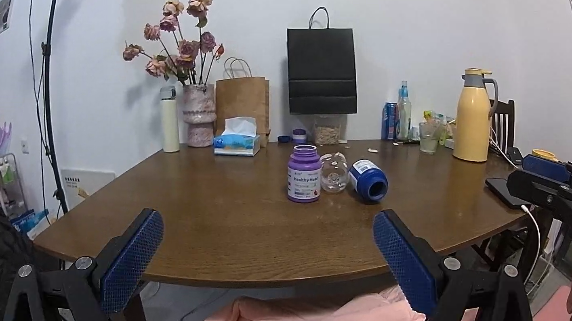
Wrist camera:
Give an estimate of the overall length of the purple bottle. [cm] Number only. 10.7
Does a 10 cm opening suffice to grasp the purple bottle across its width? (Y/N) Y
depth from camera for the yellow thermos jug
[cm] Number only. 59.4
Say the depth of the purple bottle. [cm] Number only. 43.8
